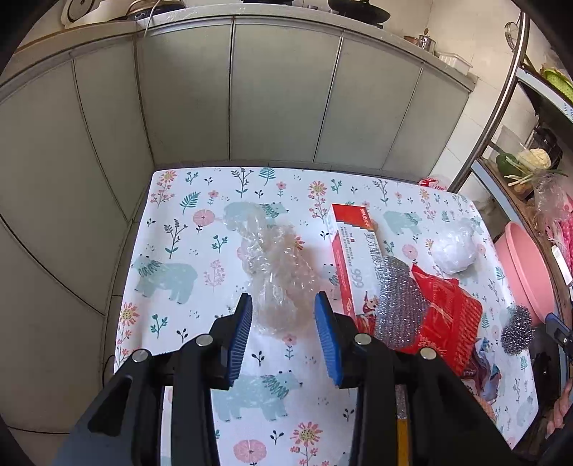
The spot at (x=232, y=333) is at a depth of 8.2 centimeters.
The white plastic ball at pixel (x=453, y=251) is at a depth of 19.8 centimeters.
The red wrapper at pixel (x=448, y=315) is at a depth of 12.7 centimeters.
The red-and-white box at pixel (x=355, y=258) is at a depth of 18.0 centimeters.
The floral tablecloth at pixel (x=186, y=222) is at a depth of 20.6 centimeters.
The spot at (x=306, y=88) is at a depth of 70.9 centimeters.
